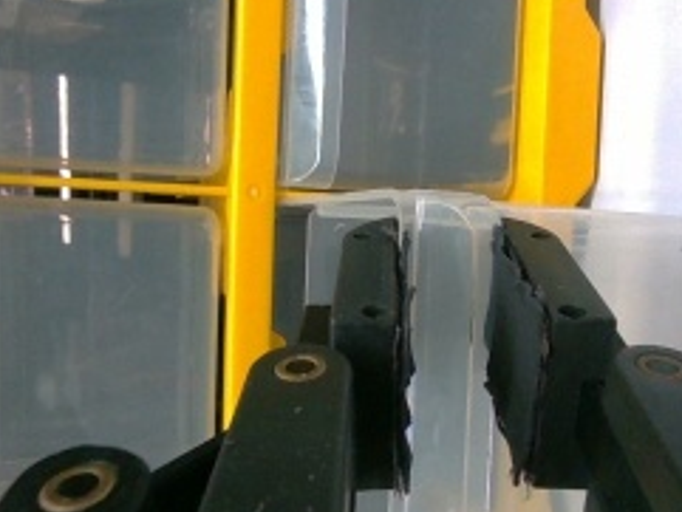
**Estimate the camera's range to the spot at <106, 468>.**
roughly 6.2 cm

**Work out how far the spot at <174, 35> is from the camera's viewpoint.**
roughly 16.3 cm

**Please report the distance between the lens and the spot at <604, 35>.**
roughly 19.7 cm

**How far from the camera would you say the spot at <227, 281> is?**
roughly 17.2 cm

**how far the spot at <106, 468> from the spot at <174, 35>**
roughly 12.9 cm

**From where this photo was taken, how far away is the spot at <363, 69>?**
roughly 17.9 cm

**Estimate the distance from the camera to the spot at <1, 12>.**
roughly 14.9 cm

